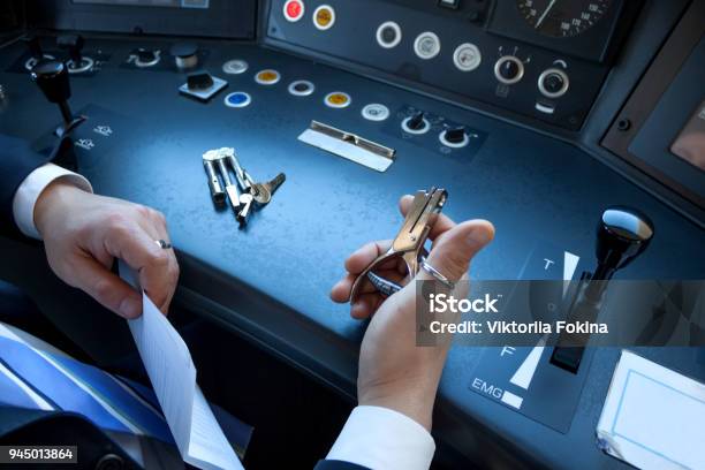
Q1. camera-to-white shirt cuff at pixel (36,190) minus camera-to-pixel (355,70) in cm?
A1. -20.5cm.

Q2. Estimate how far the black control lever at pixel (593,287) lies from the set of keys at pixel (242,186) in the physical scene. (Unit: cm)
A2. 35.2cm.

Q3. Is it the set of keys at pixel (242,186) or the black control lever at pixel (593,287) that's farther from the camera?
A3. The set of keys.

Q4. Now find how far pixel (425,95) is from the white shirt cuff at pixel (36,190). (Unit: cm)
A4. 46.1cm.

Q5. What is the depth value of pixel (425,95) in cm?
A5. 82.5cm.

